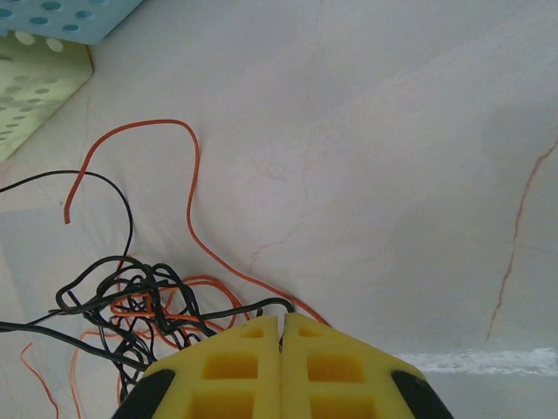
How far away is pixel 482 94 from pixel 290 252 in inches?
3.78

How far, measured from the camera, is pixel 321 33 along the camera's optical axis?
0.133 meters

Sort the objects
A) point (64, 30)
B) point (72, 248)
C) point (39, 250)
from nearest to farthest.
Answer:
point (64, 30)
point (72, 248)
point (39, 250)

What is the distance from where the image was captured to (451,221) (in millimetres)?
118

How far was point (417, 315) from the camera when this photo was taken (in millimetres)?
130

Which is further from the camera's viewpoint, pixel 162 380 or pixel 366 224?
pixel 366 224

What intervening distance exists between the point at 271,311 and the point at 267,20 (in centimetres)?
13.4

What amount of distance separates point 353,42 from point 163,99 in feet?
0.365

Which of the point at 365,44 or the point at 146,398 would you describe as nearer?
the point at 146,398

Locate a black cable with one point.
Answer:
(253, 307)

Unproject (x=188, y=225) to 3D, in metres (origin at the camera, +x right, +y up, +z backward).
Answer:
(-0.050, -0.009, -0.195)

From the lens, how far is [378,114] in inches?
4.97

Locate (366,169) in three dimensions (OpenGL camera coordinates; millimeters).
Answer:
(34, 15, -132)

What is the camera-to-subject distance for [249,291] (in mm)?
178

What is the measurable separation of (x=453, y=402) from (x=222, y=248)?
0.122m

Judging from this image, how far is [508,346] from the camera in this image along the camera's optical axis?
0.115 meters

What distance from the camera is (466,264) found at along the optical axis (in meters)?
0.118

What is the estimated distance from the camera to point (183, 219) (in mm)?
197
